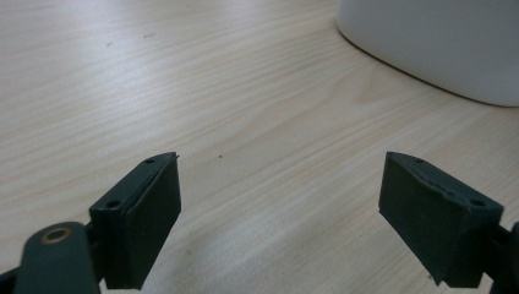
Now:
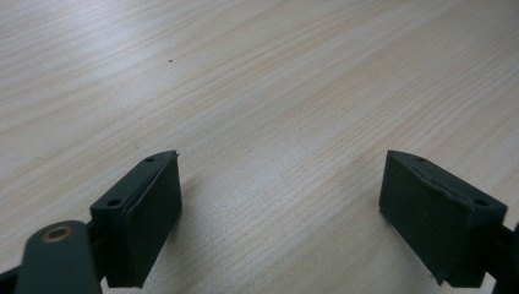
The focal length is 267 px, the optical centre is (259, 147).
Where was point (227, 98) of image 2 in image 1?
[275, 201]
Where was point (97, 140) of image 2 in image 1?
hidden
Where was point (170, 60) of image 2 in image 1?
[219, 155]
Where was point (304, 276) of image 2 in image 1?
out of view
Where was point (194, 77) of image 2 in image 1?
[242, 175]
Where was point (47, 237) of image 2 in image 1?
on the gripper
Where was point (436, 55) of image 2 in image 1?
[471, 167]
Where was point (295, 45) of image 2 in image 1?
[338, 148]
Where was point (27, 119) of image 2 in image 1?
[77, 210]
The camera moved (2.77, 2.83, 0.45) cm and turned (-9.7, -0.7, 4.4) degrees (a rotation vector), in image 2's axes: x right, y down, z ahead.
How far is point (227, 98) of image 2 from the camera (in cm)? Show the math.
Match in image 1: (275, 201)
Lens distortion: small
Without the rotation = (275, 201) rotated by (9.7, 0.7, -4.4) degrees = (280, 154)
Parallax in y = 154 - 98 = 56 px
Pixels from centre = 154 - 147 = 7 px
Depth = (focal length * move down - pixels from centre * move ahead) / parallax = (267 * 2.83 - 7 * 0.45) / 56 = (755.61 - 3.15) / 56 = 752.46 / 56 = 13.4 cm
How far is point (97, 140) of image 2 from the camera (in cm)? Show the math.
Match in image 1: hidden, so can't triangulate
Depth ~ 12.2 cm
